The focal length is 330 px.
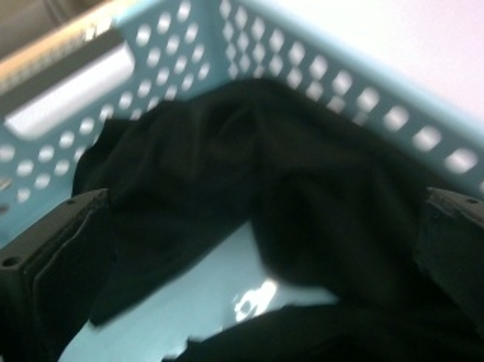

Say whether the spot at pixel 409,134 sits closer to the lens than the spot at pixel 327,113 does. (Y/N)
Y
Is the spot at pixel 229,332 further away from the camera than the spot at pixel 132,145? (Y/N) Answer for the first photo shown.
N
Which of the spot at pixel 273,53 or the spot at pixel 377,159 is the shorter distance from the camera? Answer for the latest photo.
spot at pixel 377,159
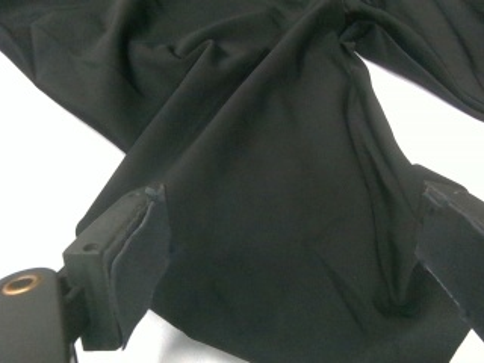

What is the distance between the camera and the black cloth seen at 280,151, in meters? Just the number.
0.179
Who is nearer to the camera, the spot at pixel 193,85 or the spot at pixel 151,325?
spot at pixel 151,325
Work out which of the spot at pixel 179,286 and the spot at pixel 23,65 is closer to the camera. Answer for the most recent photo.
spot at pixel 179,286
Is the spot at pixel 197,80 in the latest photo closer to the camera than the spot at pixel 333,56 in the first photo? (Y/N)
N
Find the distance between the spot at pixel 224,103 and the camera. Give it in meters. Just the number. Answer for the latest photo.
0.191
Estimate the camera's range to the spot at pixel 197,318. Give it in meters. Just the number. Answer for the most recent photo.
0.135
